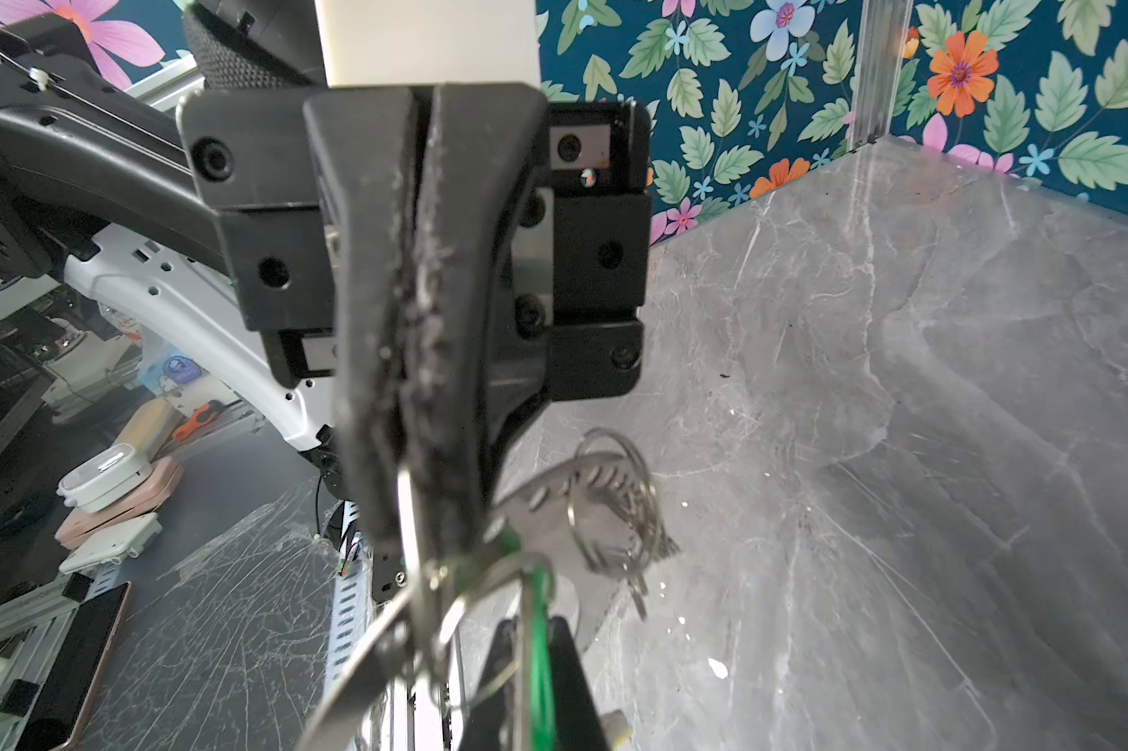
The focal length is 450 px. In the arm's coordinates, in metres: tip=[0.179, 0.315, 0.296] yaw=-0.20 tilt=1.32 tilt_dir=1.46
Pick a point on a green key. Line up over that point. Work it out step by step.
Green key: at (540, 642)
Spot straight below the gripper: below the image
Gap right in the image ≈ 0.007 m
Gap up in the image ≈ -0.006 m, ignoring height (the point only appears above the landing spot because of the viewpoint)
Image right, in the arm's axes = (cos(yaw), sin(yaw)) = (cos(-0.20), sin(-0.20)) = (0.980, -0.199)
Image up, in the arm's axes = (-sin(yaw), cos(yaw)) = (0.199, 0.980)
Move = gap right × image right + gap up × image up = 0.007 × (0.980, -0.199) + (-0.006) × (0.199, 0.980) = (0.006, -0.007) m
New position = tip + move = (0.179, 0.315) + (0.006, -0.007) = (0.185, 0.308) m
Length of the move = √(0.006² + (-0.007)²) = 0.009 m
Already lined up (within 0.02 m)? 0.009 < 0.02, so yes
